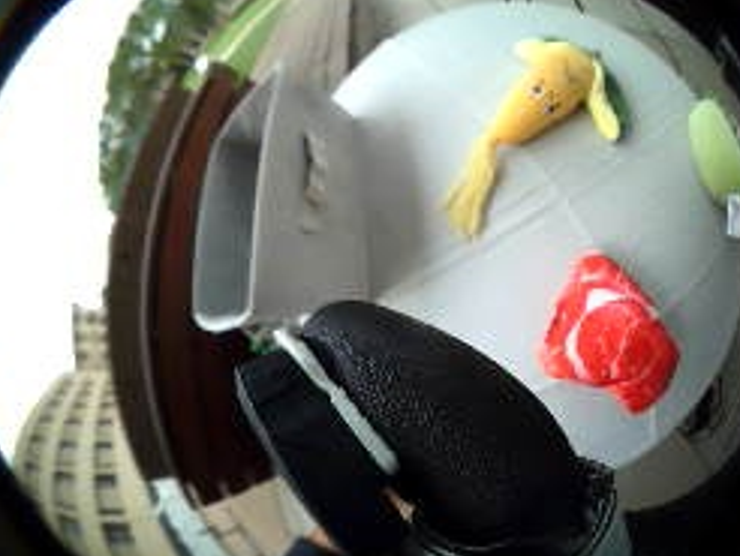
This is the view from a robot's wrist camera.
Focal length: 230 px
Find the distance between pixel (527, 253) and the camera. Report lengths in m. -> 0.208
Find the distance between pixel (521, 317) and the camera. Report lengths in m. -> 0.209
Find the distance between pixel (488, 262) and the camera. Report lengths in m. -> 0.230
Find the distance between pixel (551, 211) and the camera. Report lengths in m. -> 0.194
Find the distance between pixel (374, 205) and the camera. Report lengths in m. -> 0.313
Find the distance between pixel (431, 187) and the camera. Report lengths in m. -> 0.268
